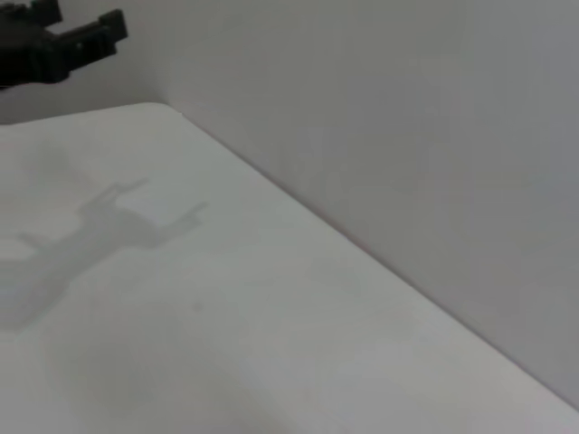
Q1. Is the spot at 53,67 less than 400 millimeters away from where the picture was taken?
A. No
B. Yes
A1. B

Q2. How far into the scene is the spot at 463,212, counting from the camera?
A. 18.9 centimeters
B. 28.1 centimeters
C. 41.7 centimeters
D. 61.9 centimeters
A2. C

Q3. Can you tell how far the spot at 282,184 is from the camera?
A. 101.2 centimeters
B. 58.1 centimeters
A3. B

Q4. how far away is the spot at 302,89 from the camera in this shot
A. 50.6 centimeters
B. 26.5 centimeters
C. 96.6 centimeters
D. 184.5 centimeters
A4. A

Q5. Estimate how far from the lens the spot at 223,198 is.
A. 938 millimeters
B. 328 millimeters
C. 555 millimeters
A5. C

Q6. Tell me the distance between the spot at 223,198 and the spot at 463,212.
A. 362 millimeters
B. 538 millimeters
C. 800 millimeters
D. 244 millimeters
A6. D

